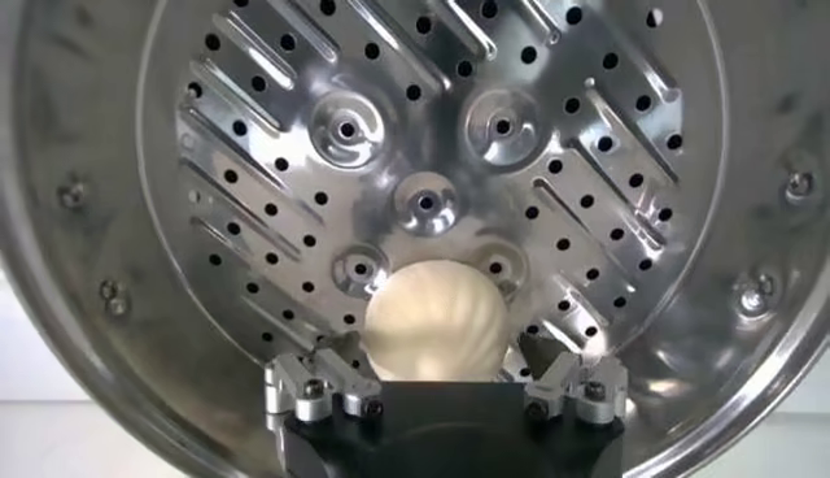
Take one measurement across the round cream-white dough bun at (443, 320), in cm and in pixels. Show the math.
Actual size ~ 8.1 cm
Opposite edges: (365, 320), (507, 320)
Size in the image = 507 - 365 = 142 px
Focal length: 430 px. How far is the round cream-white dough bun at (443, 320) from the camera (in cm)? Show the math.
Distance = focal length * actual size / size in the image = 430 * 8.1 / 142 = 24.5 cm
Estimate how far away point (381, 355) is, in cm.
23.9
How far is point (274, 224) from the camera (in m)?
0.221
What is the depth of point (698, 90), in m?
0.185
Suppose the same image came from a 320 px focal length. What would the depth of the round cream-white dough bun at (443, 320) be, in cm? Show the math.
Distance = focal length * actual size / size in the image = 320 * 8.1 / 142 = 18.3 cm
